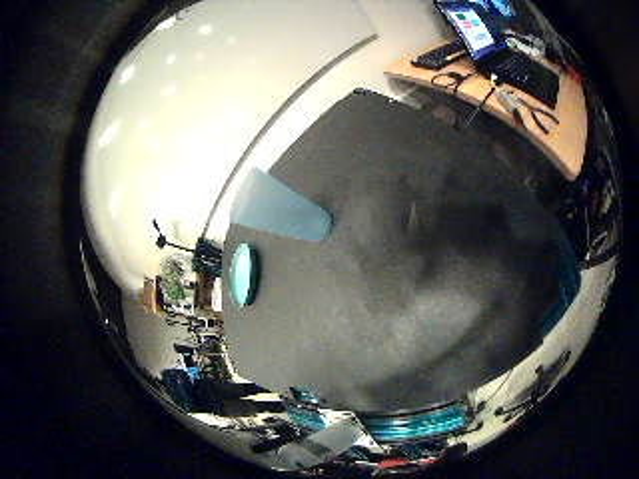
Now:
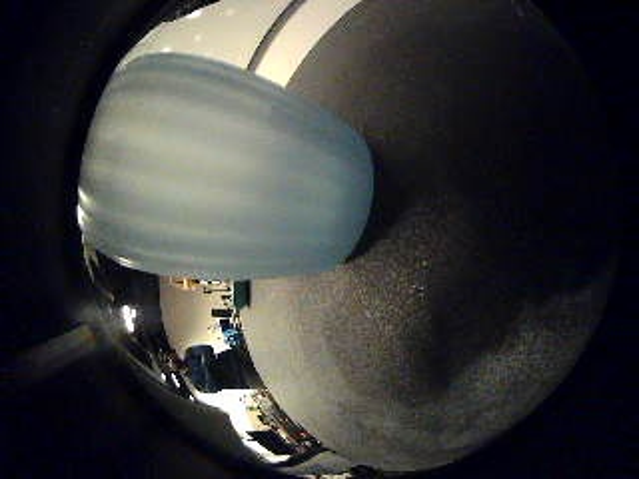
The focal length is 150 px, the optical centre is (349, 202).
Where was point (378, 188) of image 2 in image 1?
[330, 224]
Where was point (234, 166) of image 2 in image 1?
[313, 220]
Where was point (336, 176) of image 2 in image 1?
[323, 221]
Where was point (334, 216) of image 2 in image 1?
[322, 228]
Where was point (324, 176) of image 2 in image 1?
[321, 221]
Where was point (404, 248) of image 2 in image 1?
[334, 235]
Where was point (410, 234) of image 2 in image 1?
[335, 232]
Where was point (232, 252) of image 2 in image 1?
[310, 230]
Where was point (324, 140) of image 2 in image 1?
[321, 216]
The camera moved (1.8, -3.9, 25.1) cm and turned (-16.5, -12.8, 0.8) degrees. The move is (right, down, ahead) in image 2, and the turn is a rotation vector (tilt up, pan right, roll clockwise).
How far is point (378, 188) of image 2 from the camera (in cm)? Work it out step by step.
Match in image 1: (330, 224)
Lens distortion: small
Corrected for the turn = (330, 224) rotated by (16.5, 12.8, -0.8) degrees = (364, 180)
Parallax in x = 364 - 378 = -14 px
Pixels from centre = 364 - 349 = 15 px
Depth = (focal length × move right - pixels from centre × move ahead) / parallax = (150 × 1.8 - 15 × 25.1) / (-14) = (270 - 376.5) / (-14) = -106.5 / (-14) = 7.6 cm
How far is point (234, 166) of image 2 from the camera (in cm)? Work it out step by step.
Match in image 1: (313, 220)
Lens distortion: too large to triangulate
Estimated depth ≈ 2.4 cm
